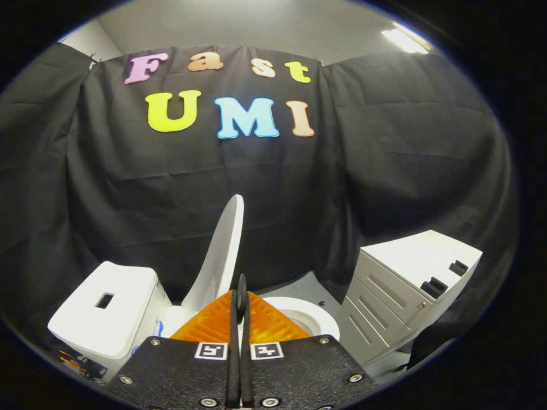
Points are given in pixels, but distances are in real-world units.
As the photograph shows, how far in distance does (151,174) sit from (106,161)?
30.5 cm

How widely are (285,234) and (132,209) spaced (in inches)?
36.44

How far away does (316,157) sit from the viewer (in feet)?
4.15

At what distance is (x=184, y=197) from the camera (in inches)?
36.63

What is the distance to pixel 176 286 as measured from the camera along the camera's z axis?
934 mm

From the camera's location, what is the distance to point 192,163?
3.073 feet

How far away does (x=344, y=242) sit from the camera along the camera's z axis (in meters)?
1.33

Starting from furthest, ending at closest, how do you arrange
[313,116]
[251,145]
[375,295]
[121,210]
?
[313,116]
[251,145]
[121,210]
[375,295]

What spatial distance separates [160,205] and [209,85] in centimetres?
91.7

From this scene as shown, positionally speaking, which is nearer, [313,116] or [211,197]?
[211,197]

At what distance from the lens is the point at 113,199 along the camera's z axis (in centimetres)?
75.7

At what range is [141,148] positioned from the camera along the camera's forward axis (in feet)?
2.67

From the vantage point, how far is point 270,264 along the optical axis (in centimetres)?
118.0

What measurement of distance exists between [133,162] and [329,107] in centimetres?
140.6

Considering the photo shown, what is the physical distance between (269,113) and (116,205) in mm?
1116

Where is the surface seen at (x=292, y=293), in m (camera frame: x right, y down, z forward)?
(0.147, 0.673, 1.142)

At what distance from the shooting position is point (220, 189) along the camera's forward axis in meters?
1.00

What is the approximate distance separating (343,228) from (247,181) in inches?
31.61

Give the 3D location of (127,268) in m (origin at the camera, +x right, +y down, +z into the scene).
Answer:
(-0.396, 0.201, 0.385)

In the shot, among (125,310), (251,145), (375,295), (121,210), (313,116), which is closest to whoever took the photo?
(125,310)

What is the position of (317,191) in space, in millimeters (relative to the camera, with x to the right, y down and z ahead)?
(304, -111, 1288)

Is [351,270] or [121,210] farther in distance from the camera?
[351,270]

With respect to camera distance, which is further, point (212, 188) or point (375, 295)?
point (212, 188)
